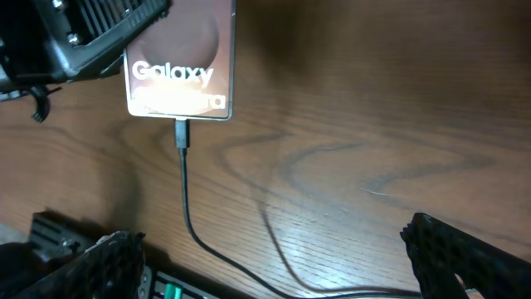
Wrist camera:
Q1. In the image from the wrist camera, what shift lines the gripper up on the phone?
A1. 0.059 m left, then 0.053 m up

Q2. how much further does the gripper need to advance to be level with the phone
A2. About 0.124 m

